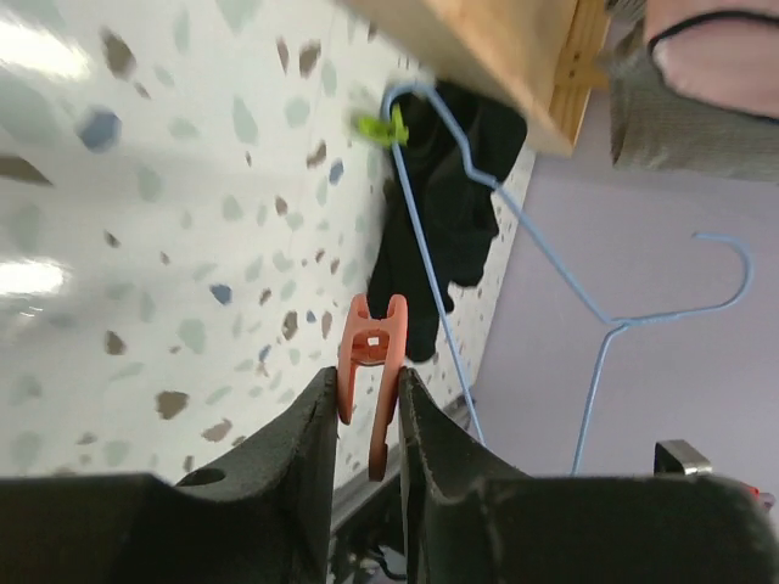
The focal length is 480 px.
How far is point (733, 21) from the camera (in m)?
0.37
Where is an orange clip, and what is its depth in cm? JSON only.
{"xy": [392, 375], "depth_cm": 14.2}
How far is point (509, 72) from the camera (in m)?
0.36
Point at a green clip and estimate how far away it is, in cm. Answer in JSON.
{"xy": [380, 125], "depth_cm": 30.3}
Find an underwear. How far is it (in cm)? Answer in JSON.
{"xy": [444, 219], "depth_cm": 37.2}
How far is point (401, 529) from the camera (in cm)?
50.8
